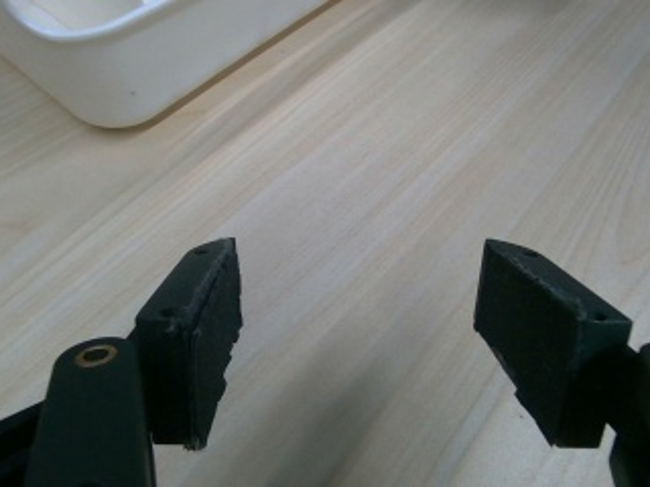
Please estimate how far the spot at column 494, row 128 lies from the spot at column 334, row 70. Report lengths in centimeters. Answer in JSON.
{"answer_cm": 7.8}
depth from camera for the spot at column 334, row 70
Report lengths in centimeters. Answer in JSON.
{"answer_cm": 20.8}
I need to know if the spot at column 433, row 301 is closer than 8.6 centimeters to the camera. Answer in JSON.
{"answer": false}
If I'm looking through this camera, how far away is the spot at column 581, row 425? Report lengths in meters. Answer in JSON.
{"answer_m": 0.073}
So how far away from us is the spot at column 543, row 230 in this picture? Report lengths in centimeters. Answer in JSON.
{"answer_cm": 16.9}
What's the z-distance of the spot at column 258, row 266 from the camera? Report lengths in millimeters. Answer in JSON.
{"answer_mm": 156}
